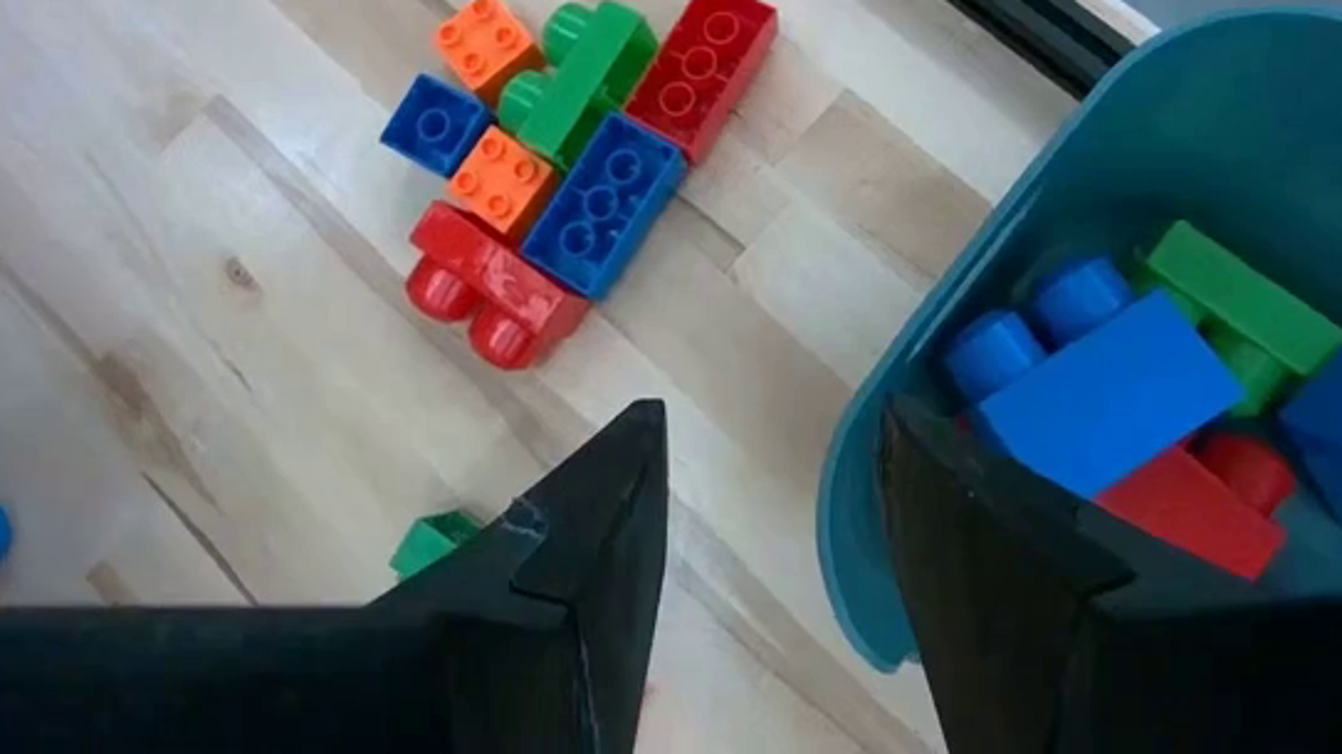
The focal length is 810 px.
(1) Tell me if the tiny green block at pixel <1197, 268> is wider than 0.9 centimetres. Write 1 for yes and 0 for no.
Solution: 1
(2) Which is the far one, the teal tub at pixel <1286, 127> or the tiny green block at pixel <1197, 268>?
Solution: The tiny green block.
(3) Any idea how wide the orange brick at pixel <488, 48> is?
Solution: 3.1 centimetres.
